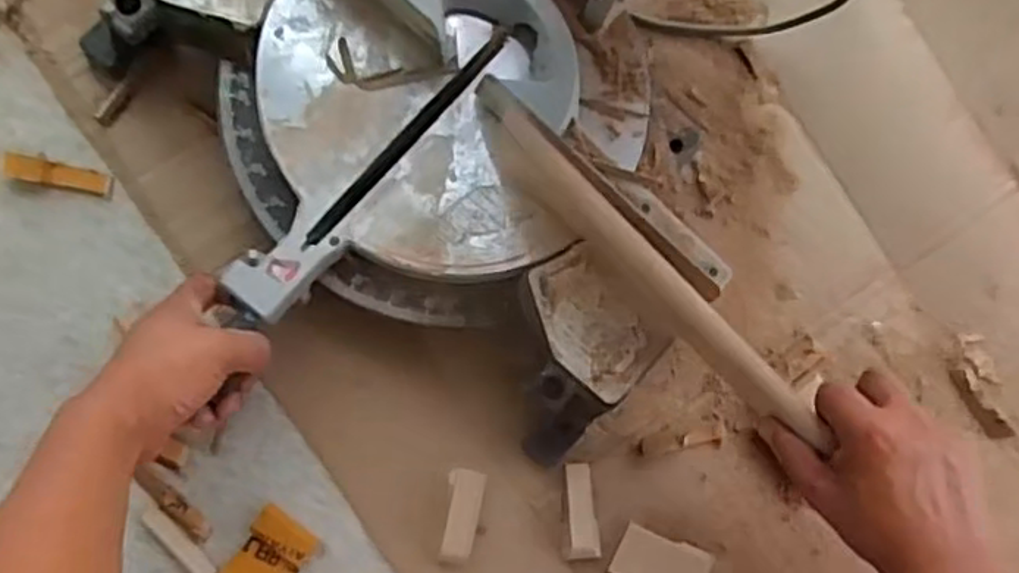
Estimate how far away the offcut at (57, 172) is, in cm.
61.0
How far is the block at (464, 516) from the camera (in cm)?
63.9
